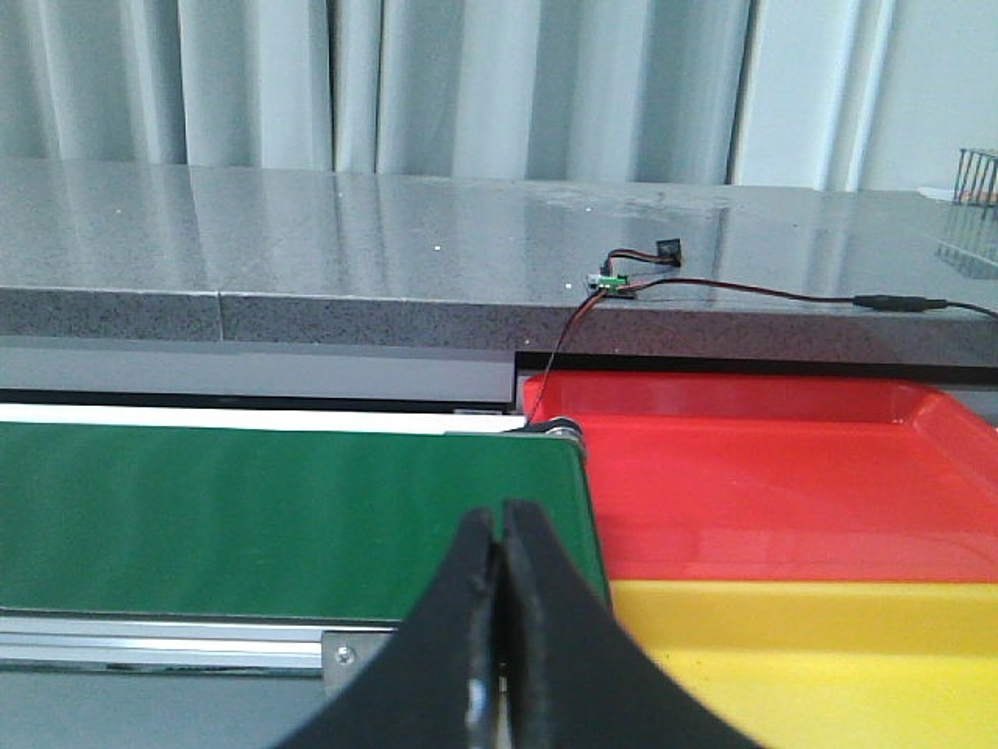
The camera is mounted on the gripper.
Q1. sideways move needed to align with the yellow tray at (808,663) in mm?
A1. 143 right

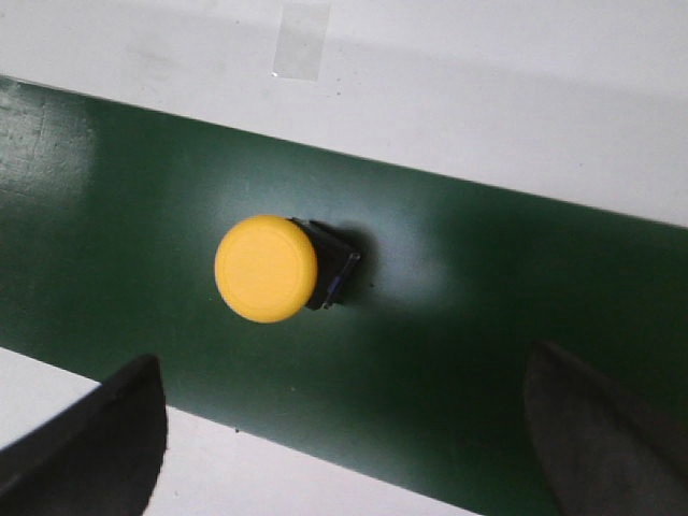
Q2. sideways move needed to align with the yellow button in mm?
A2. 29 left

